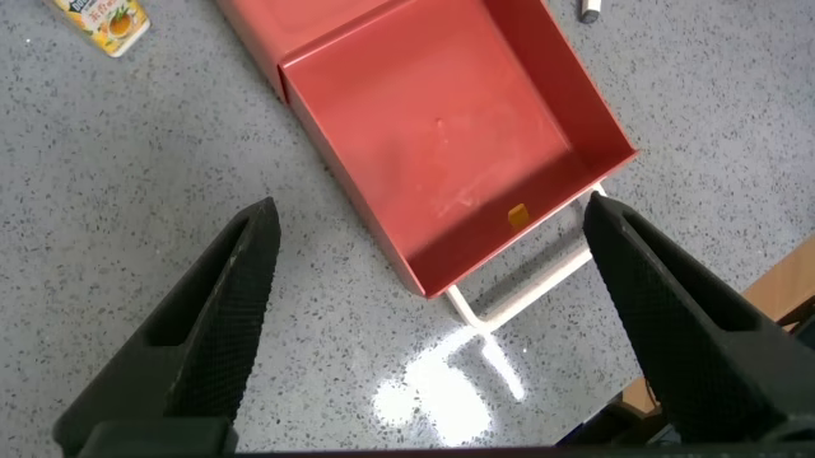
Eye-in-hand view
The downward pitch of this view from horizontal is 78°.
